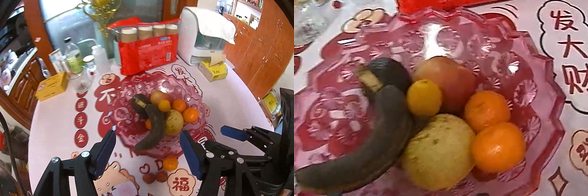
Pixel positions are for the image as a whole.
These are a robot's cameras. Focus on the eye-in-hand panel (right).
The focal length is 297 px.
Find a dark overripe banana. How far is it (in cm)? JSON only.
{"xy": [369, 150], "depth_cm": 24.8}
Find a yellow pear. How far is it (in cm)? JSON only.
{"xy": [439, 150], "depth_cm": 24.2}
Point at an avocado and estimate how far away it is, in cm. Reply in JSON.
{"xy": [390, 72], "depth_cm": 30.7}
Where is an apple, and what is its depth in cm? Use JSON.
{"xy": [448, 80], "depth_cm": 29.1}
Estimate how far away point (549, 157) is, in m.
0.209
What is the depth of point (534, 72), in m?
0.271
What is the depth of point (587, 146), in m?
0.271
